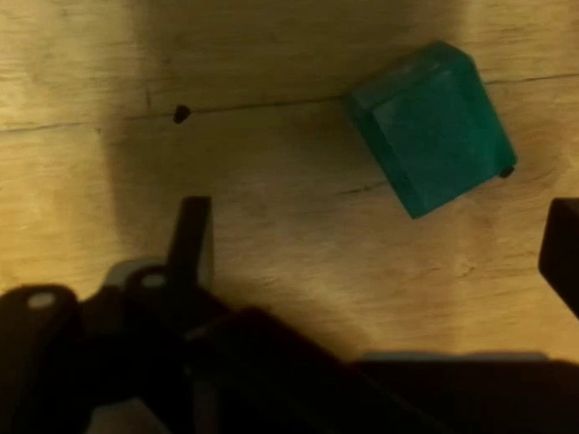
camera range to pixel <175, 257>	0.124 m
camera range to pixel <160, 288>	0.111 m
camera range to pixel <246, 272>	0.228 m
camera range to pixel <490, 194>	0.224 m
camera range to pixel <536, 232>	0.231 m
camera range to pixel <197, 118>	0.206 m
